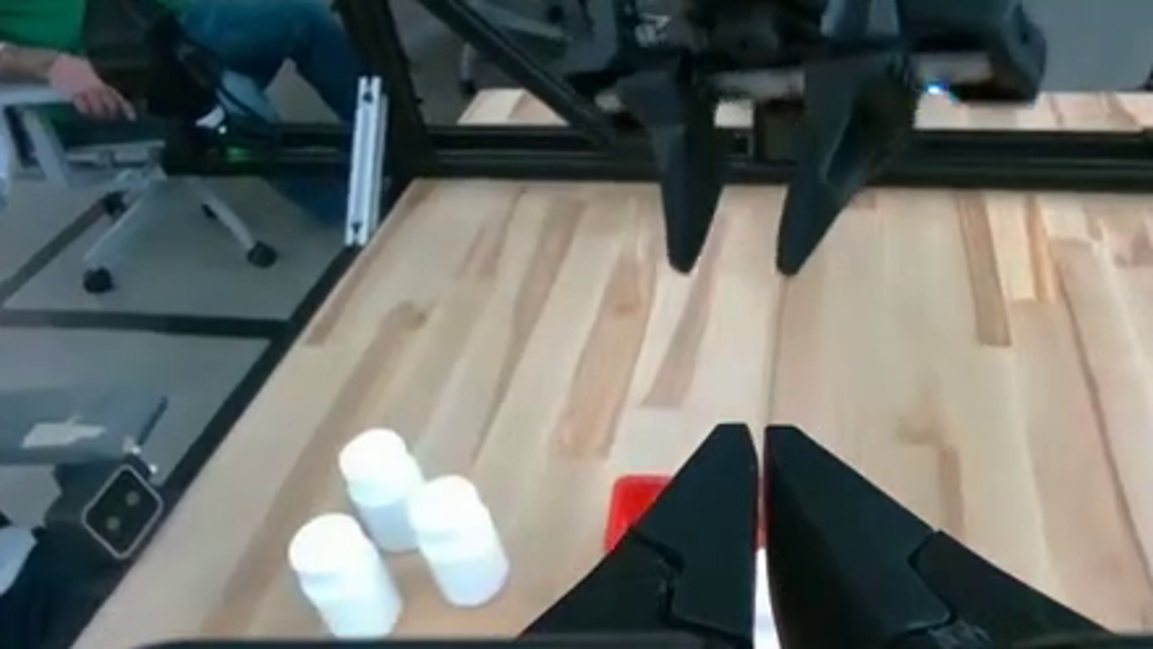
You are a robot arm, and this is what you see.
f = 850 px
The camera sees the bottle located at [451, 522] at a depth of 44.0 cm.
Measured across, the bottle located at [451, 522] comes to 3.7 cm.
